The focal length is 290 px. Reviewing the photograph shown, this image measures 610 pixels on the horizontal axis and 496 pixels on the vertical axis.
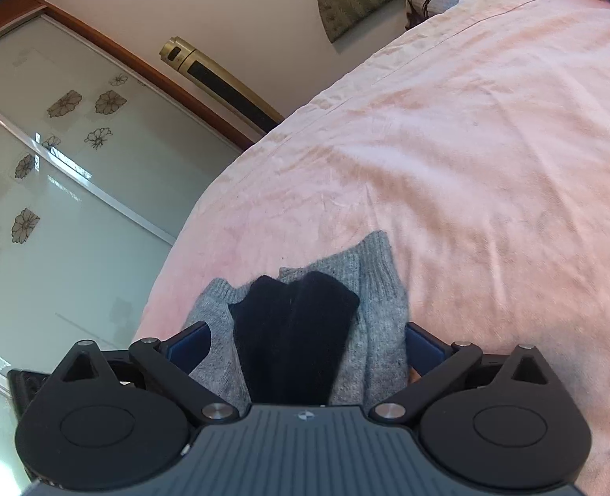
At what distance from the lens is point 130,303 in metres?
0.872

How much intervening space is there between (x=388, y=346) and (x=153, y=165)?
1301 mm

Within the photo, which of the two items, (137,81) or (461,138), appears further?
(137,81)

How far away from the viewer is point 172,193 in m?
1.164

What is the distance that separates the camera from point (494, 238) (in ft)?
0.406

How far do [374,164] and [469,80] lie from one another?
0.122m

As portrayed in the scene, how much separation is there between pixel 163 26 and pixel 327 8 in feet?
2.600

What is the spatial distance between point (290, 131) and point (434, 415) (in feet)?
1.700

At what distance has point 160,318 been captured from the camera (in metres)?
0.498

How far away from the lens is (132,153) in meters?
1.077

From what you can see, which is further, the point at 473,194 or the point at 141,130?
the point at 141,130

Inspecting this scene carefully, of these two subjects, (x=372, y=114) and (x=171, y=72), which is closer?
(x=372, y=114)

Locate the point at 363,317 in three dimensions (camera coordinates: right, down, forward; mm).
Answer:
(29, 35, 143)

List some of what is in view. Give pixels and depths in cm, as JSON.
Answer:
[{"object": "pink bedspread", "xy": [466, 149], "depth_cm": 16.7}, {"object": "grey knitted garment", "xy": [371, 307], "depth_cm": 14.5}, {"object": "tall gold-coloured appliance", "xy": [221, 83], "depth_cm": 107.6}]

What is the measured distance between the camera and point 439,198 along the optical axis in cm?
16.7

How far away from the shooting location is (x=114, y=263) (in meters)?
0.872

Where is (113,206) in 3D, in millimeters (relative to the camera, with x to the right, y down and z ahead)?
(-710, -159, 924)

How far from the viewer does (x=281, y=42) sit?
3.534ft
